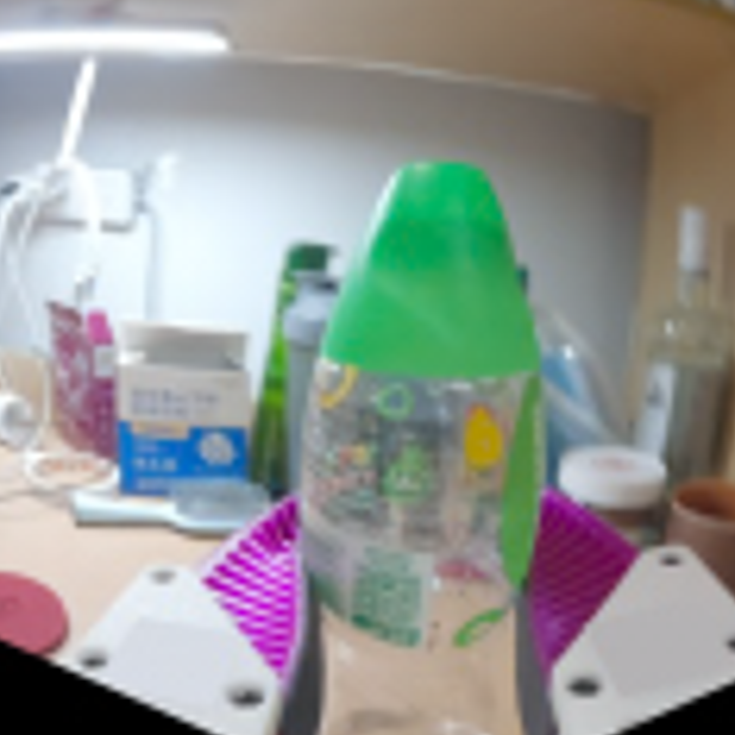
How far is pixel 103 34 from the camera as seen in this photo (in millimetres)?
361

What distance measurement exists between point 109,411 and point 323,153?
1.350ft

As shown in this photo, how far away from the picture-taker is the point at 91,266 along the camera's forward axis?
442mm

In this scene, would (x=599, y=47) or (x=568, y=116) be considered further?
(x=568, y=116)

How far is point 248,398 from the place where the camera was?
49.1 cm

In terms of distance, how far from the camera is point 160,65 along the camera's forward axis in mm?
638

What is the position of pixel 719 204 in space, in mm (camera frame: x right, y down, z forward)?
(336, -144, 431)

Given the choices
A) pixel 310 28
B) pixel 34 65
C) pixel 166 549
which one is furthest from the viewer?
pixel 34 65

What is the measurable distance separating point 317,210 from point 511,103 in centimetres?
30.0

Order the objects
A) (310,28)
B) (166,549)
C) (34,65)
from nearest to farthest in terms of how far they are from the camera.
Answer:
(166,549) → (310,28) → (34,65)

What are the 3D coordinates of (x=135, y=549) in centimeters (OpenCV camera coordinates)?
(-17.9, 14.7, 38.1)

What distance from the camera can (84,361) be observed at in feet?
1.624

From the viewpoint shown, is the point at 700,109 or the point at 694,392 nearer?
the point at 694,392

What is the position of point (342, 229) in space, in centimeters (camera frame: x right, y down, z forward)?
(-3.3, -17.5, 68.6)

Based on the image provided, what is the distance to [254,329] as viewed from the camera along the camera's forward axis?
710 millimetres

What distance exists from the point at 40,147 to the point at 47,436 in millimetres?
413

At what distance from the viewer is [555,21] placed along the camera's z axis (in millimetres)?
359

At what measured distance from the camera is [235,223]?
68.3 cm

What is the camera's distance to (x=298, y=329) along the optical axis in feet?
1.358

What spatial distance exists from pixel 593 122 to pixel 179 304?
24.48 inches

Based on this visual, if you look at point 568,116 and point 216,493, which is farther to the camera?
point 568,116

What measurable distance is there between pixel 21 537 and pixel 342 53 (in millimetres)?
535

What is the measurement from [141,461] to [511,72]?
0.530 m
